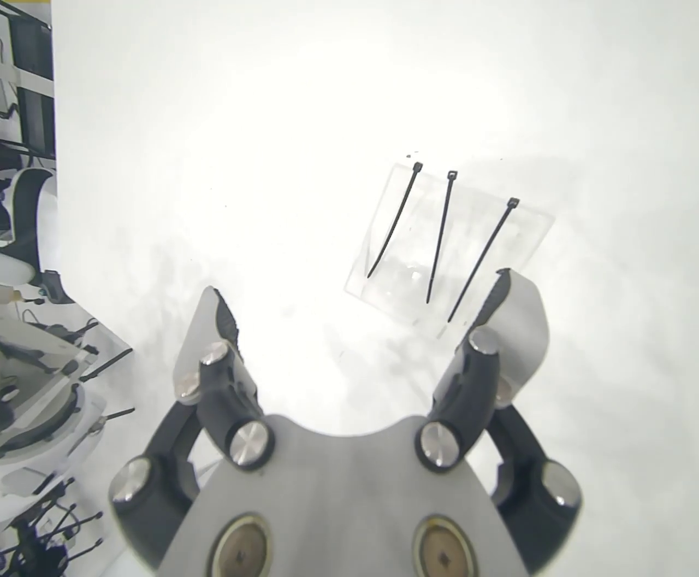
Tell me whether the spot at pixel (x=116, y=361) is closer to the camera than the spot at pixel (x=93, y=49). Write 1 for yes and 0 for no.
0
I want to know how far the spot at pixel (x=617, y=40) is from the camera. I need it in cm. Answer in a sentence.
The camera sees the spot at pixel (x=617, y=40) at a depth of 12.8 centimeters.
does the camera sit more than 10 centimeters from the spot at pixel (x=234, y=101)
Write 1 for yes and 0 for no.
1
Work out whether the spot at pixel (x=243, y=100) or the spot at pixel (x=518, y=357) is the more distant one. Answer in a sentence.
Seen from the camera, of the spot at pixel (x=243, y=100) and the spot at pixel (x=518, y=357) the further one is the spot at pixel (x=243, y=100).
